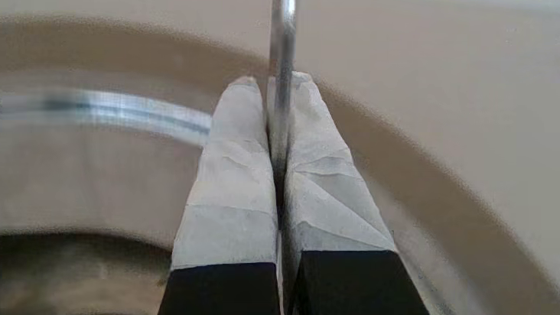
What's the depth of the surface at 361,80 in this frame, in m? 0.196 meters
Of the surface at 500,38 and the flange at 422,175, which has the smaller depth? the flange at 422,175
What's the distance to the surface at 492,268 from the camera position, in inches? 6.1 inches
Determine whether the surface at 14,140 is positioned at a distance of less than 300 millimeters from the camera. yes
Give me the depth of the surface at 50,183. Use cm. 14.6 centimeters
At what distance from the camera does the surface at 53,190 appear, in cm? 14.5 centimeters
